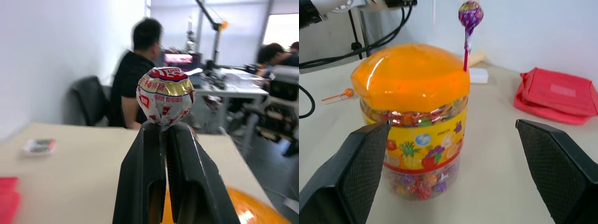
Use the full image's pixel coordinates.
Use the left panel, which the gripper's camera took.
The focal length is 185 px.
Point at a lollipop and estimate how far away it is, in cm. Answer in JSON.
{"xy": [164, 96], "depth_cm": 7.8}
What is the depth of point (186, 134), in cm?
7.5
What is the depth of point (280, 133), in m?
0.275
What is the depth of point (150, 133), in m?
0.076
